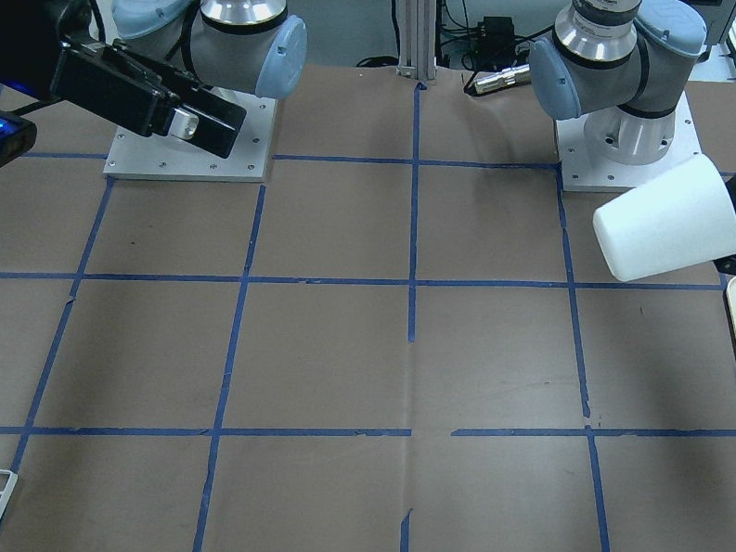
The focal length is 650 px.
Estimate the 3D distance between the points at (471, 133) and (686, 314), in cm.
48.1
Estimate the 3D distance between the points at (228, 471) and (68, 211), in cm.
52.0
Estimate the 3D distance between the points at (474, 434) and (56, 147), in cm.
85.7
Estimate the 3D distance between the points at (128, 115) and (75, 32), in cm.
8.9
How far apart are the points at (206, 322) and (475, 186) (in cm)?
47.4
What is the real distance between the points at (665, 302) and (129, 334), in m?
0.78
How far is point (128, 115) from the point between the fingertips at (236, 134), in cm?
9.6
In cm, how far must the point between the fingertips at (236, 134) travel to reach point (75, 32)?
11.3
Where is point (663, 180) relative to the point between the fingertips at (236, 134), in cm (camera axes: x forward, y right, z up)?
-2.9, 30.6, -4.1
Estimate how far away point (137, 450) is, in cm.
82.6
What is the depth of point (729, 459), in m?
0.85
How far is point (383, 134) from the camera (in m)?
1.11
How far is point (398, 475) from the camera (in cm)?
82.4
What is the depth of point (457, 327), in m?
0.94
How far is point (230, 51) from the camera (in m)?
0.89
